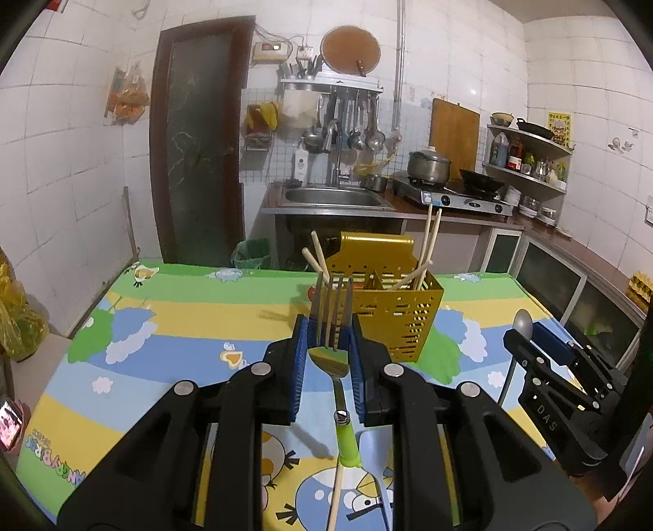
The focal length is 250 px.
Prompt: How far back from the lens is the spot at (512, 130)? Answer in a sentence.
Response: Along the camera's viewing axis, the spot at (512, 130) is 1.28 m out.

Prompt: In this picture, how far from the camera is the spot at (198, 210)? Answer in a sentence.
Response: The spot at (198, 210) appears at a camera distance of 1.49 m.

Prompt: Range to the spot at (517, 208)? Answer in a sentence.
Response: The camera is separated from the spot at (517, 208) by 1.59 m.

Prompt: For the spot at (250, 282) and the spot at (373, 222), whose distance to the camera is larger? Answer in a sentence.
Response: Of the spot at (250, 282) and the spot at (373, 222), the one farther from the camera is the spot at (373, 222).

